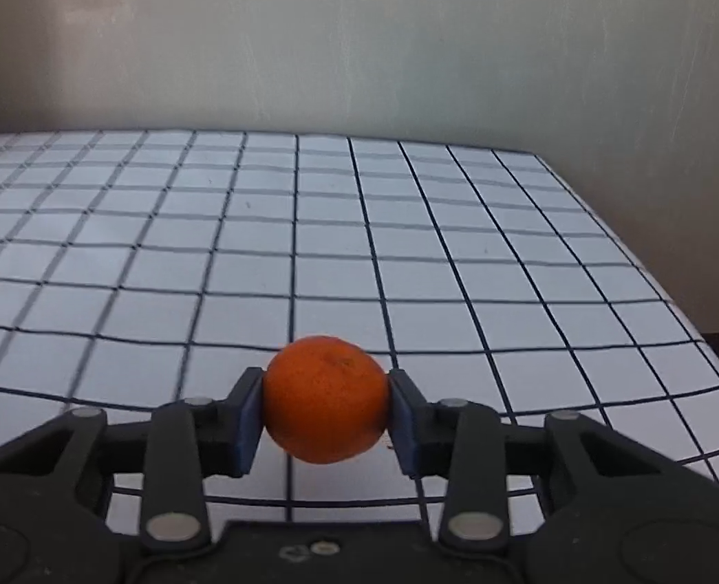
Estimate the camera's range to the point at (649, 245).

24 inches

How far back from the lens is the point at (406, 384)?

5 inches

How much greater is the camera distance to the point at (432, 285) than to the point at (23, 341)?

3 inches

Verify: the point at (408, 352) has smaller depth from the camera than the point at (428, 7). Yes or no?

Yes

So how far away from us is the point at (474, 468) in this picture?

3 inches

